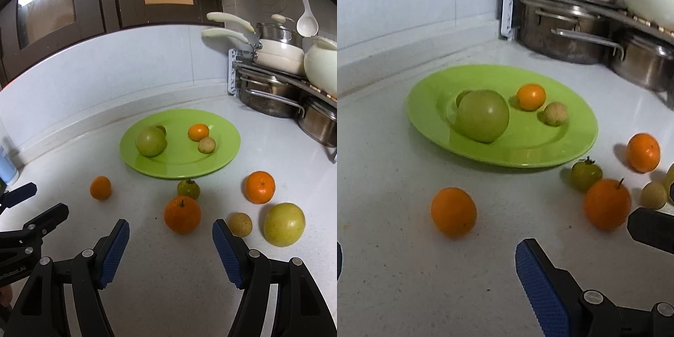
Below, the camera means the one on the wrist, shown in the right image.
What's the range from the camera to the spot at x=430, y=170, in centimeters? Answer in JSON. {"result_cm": 23.8}
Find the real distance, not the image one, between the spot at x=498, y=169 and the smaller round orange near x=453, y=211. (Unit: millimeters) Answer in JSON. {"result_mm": 84}
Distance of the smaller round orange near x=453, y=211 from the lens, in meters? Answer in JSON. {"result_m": 0.178}
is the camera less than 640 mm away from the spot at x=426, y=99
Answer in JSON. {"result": true}
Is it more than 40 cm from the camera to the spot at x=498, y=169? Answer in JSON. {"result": false}
